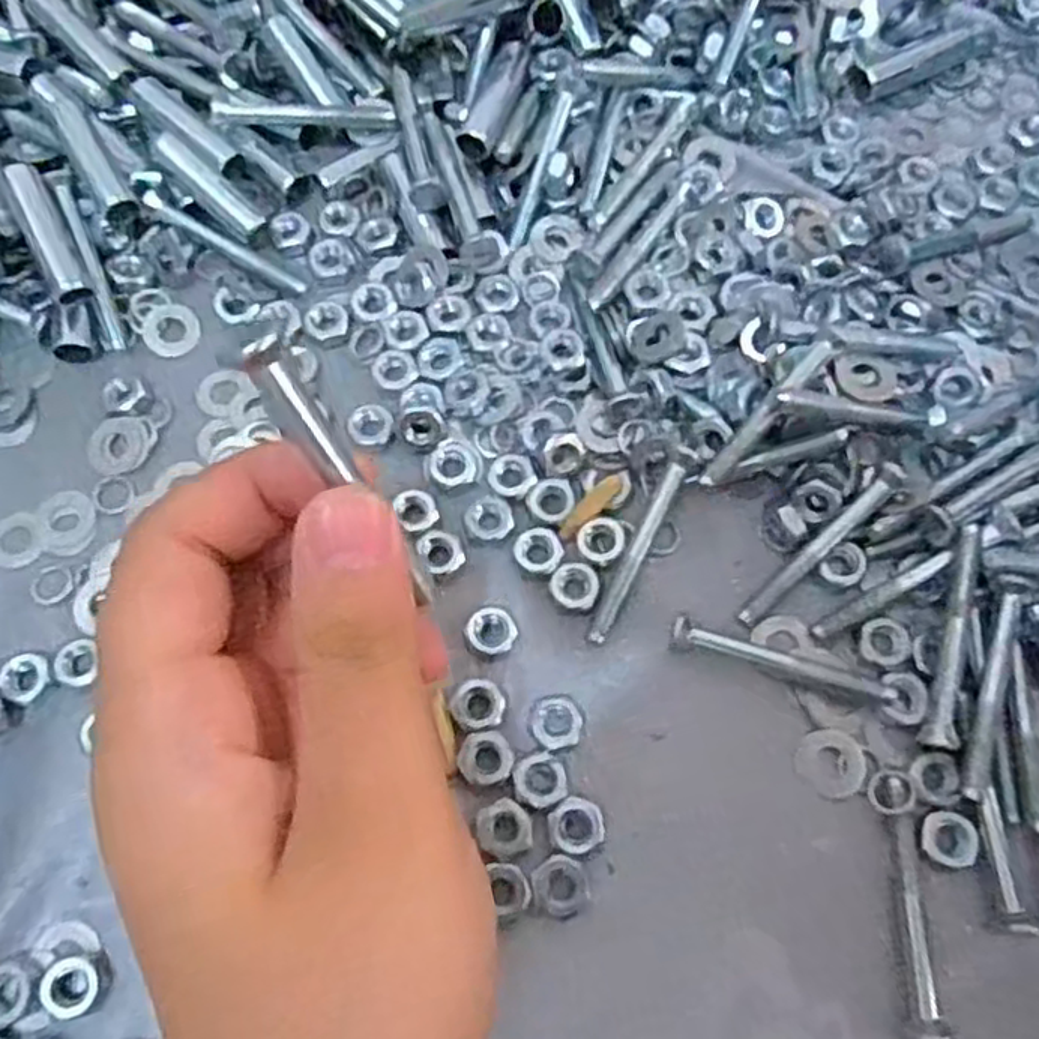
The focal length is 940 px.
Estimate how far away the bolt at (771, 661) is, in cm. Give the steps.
Edge pixels: (672, 630), (896, 702)
Real size ~ 6.0 cm
Size in pixels = sqrt((896 - 672)**2 + (702 - 630)**2) = 235 px
Depth = focal length * real size / size in pixels = 940 * 6.0 / 235 = 24.0 cm
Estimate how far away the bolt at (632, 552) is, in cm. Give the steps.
Edge pixels: (680, 464), (592, 644)
Real size ~ 5.3 cm
Size in pixels = sqrt((680 - 592)**2 + (644 - 464)**2) = 200 px
Depth = focal length * real size / size in pixels = 940 * 5.3 / 200 = 24.9 cm
